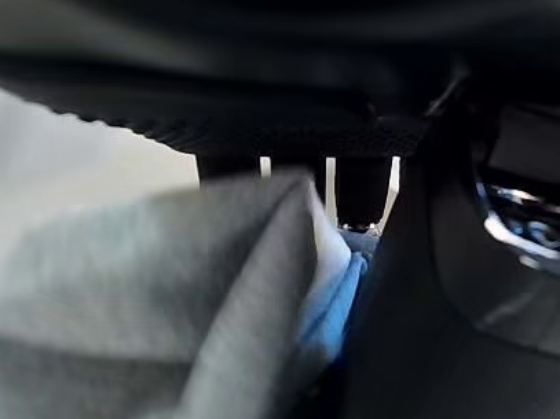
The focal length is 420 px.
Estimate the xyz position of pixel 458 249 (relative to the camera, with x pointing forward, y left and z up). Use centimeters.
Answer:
(5.7, -2.6, -0.6)

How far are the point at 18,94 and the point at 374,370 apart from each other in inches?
2.87

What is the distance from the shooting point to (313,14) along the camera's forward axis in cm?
5.0

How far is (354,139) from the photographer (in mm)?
74

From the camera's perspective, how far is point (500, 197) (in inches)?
2.25

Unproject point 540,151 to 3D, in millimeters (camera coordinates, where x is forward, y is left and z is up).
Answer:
(57, -39, 9)

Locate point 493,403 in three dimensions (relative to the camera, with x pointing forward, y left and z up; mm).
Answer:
(61, -33, -30)

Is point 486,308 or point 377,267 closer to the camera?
point 486,308

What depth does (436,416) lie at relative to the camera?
0.065 m

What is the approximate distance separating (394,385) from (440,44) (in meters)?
0.055

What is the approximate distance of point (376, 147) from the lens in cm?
7.8

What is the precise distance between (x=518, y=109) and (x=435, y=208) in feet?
0.061

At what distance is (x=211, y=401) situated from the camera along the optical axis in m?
0.094

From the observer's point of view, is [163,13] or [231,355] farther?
[231,355]

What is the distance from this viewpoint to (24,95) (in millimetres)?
72

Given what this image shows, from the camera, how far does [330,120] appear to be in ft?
0.214

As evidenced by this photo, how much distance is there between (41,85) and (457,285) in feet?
0.221

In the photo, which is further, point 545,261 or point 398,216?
point 398,216

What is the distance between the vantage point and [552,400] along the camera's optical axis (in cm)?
5.9

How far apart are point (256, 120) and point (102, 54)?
0.072 feet

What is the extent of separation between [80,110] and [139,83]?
15mm
